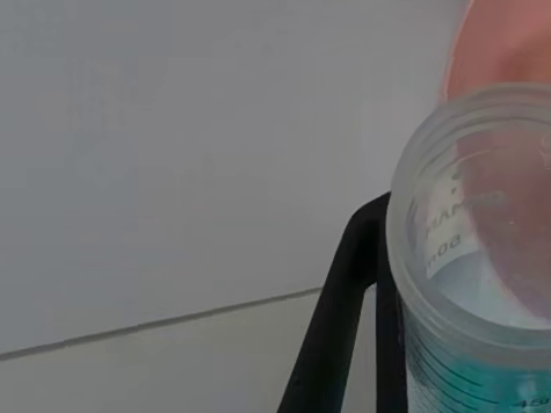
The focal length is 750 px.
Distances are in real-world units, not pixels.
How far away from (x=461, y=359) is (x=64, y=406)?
0.300 meters

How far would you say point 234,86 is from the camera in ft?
1.038

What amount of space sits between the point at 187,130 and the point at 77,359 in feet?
0.380

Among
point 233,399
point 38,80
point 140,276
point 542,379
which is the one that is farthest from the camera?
point 233,399

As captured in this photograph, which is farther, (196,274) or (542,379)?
(196,274)

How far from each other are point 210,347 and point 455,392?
0.986 feet

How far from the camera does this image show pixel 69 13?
0.268 metres

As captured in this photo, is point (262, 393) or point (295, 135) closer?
point (295, 135)

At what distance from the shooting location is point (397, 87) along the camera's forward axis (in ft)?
1.197

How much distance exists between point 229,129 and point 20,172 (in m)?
0.082

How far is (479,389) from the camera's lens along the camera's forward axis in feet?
0.316

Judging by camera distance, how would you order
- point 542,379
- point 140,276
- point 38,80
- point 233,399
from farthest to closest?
point 233,399, point 140,276, point 38,80, point 542,379

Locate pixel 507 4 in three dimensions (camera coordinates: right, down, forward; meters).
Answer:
(0.086, -0.075, 0.270)

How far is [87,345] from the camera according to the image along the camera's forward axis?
349 mm

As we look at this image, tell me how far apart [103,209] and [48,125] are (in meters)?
0.044

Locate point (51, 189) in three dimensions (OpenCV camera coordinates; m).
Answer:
(-0.080, -0.006, 0.300)

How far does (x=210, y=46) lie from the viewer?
301 mm

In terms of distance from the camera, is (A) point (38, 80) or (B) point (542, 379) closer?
(B) point (542, 379)

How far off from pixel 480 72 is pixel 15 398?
23.8 cm

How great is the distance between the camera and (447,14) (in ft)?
1.169

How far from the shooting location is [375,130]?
37.4cm

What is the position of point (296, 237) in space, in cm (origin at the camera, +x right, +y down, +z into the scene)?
(1.2, 1.6, 38.4)

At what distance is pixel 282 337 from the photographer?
42.1cm
